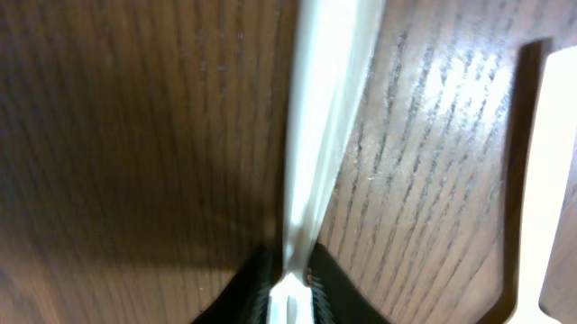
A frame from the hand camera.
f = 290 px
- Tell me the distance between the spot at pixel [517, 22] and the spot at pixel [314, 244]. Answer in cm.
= 8
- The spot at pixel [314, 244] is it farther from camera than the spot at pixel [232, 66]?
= Yes
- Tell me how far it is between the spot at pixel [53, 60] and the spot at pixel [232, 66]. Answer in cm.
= 4
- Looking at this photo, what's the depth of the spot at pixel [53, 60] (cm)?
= 6
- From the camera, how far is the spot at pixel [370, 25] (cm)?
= 6
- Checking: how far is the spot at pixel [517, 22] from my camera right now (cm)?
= 7
